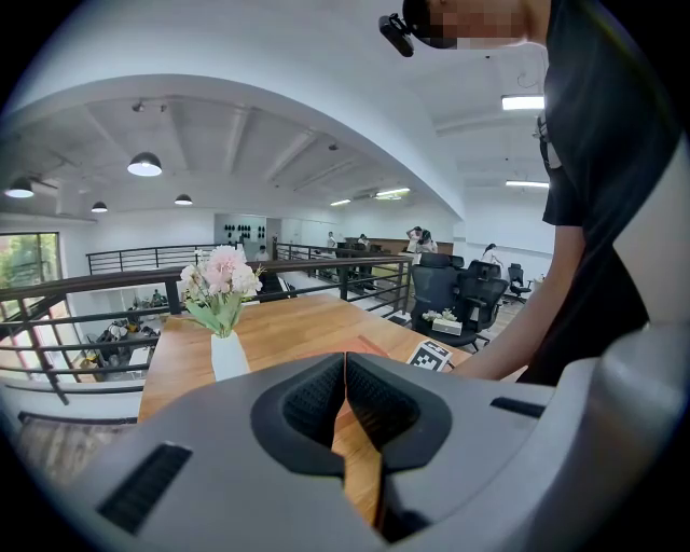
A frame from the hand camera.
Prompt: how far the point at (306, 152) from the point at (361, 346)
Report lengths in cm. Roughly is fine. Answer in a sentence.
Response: It comes to 499 cm.

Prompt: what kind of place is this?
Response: It looks like a bright, open office or workspace with a railed upper level.

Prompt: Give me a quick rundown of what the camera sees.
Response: A gripper with dark, ridged jaws is held over a wooden table with a white vase of pink and white flowers and a card with a black and white marker pattern. Someone in a dark top stands on the right, reaching toward the table. Behind are dark railings, office chairs and a few other people in a bright, white-walled space.

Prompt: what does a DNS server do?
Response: It translates domain names into IP addresses.

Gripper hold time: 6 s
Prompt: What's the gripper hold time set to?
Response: The gripper hold time is 6 s.

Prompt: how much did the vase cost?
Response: Can't tell from a photo.

